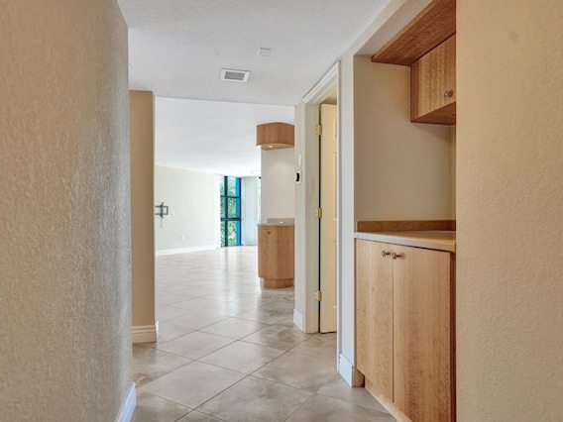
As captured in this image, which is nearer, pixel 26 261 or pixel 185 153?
pixel 26 261

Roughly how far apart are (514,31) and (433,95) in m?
1.01

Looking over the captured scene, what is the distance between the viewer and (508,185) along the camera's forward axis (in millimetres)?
1050

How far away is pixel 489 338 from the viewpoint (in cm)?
113

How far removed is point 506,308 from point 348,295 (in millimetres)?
1372

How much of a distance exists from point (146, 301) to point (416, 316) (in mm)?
2217

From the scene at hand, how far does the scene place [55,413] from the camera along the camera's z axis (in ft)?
3.29

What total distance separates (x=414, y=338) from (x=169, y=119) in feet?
14.2

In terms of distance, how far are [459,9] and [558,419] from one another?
127 cm

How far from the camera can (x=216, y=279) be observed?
609 cm

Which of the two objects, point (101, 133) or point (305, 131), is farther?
point (305, 131)

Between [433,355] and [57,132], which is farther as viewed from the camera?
[433,355]

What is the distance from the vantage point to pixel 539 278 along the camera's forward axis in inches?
37.1

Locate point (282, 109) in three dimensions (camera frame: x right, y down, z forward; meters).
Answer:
(0.02, -1.23, 4.53)

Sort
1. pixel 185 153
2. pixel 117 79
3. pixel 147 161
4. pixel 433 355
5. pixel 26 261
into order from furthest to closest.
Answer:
pixel 185 153, pixel 147 161, pixel 117 79, pixel 433 355, pixel 26 261

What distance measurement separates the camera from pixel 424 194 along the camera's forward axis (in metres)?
2.28

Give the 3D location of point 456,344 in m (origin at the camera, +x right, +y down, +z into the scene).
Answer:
(0.63, 0.48, 1.34)

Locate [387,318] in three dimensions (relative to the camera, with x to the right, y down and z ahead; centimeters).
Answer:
(53, 54, 186)

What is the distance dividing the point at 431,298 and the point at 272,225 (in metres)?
3.85

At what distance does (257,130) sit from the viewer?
548cm

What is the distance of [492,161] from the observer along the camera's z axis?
1.12m

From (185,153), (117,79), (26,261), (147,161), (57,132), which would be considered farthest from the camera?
(185,153)

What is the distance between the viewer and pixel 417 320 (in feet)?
5.24
